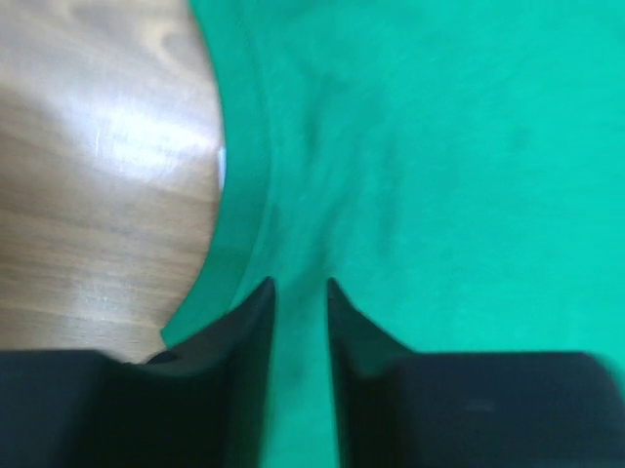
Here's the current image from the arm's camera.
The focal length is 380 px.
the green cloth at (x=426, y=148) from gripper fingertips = 116 mm.
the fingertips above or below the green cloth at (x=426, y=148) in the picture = Below.
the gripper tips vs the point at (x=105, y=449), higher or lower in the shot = Higher.
